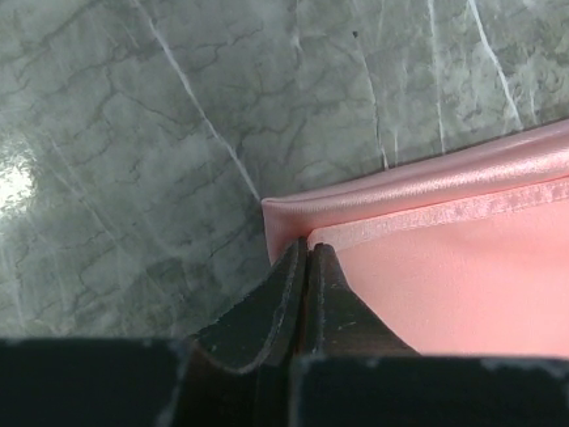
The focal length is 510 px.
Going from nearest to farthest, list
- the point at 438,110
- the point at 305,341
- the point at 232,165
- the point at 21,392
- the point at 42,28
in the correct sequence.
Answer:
1. the point at 21,392
2. the point at 305,341
3. the point at 42,28
4. the point at 232,165
5. the point at 438,110

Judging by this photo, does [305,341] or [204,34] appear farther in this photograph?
[204,34]

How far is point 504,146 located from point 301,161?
0.251 ft

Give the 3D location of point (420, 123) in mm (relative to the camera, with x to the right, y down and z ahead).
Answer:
(45, -30, 166)

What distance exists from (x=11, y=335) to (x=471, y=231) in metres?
0.142

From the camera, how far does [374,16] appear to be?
0.155m

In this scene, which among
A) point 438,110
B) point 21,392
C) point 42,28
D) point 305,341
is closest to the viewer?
point 21,392

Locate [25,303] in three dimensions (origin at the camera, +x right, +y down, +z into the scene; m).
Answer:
(-0.064, 0.022, 0.135)

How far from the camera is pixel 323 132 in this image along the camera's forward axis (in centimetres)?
15.5

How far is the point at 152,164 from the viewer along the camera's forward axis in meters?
0.140

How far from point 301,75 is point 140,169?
53mm

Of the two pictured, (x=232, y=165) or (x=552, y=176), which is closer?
(x=232, y=165)

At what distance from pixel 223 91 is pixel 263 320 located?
0.076 metres

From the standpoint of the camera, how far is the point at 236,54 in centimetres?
14.3

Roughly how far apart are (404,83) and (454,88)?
20 millimetres

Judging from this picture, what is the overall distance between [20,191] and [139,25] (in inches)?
2.00

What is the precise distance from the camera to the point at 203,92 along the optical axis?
141 millimetres

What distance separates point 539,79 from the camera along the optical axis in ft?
0.591

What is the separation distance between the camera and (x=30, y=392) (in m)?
0.034

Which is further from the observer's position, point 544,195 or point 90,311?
point 544,195

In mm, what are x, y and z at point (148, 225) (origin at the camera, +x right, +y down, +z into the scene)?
(-36, 3, 142)

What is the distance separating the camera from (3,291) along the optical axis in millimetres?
133

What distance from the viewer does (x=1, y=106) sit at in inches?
4.98
